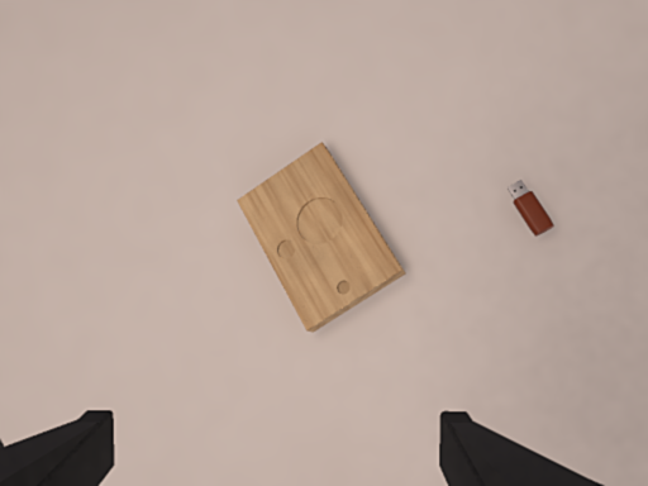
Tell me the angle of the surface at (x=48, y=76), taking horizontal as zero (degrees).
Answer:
about 0 degrees
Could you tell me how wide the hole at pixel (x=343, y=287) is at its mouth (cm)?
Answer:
about 1.1 cm
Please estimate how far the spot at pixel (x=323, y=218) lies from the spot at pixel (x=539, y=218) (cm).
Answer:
about 17.0 cm
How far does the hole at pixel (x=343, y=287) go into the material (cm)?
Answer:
about 0.4 cm
